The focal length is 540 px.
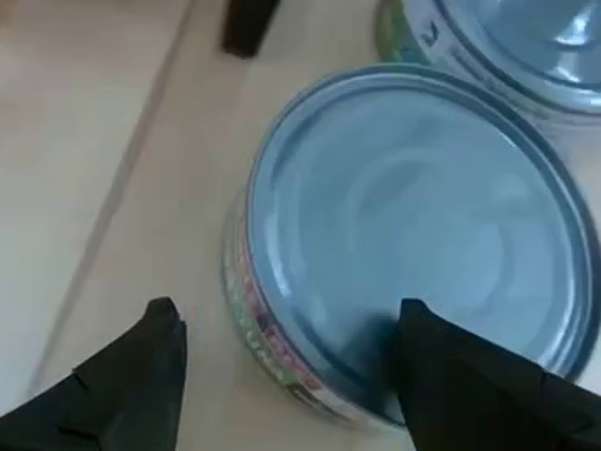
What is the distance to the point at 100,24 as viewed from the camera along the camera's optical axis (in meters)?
0.147

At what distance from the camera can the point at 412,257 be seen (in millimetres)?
114

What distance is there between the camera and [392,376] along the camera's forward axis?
106 mm

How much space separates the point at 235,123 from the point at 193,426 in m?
0.081

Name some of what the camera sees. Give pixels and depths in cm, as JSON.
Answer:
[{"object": "blue-topped tin", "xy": [418, 242], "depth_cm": 11.6}]

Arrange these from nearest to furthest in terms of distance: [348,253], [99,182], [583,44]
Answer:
[348,253], [99,182], [583,44]

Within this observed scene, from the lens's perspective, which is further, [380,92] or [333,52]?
[333,52]

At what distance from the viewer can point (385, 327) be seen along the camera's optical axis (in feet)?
0.354

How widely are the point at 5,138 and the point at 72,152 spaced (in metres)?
0.016

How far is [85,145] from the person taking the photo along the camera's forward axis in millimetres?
134

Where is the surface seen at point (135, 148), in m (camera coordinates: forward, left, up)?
(0.138, 0.044, 0.020)

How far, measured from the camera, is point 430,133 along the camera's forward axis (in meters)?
0.124

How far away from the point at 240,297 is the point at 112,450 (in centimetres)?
5.8

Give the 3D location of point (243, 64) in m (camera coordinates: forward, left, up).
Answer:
(0.159, 0.017, 0.048)

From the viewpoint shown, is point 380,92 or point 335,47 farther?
point 335,47

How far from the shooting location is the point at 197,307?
13.0 centimetres

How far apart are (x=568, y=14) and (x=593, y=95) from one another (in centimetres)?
2.5

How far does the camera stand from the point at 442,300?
11.4 centimetres
